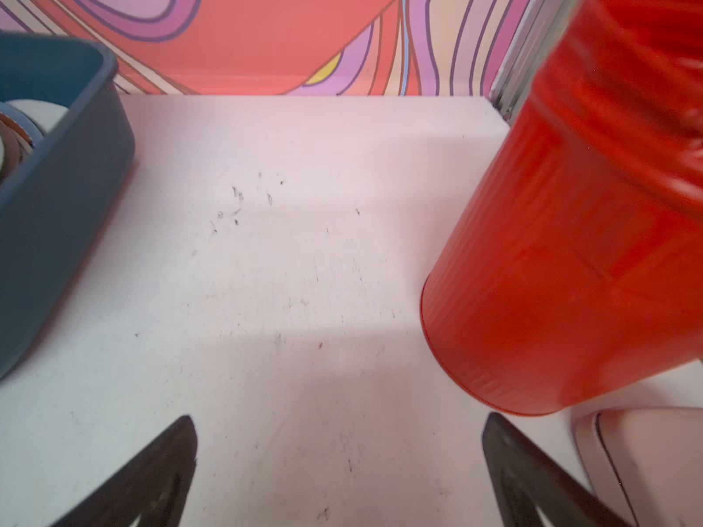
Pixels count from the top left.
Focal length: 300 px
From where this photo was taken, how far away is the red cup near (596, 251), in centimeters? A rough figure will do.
9 centimeters

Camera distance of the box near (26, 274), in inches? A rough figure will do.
6 inches

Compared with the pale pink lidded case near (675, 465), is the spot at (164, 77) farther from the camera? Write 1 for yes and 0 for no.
1

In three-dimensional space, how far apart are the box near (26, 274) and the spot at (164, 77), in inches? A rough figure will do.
11 inches

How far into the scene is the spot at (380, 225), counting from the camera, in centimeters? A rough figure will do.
24 centimeters

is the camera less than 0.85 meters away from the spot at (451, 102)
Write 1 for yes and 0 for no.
1

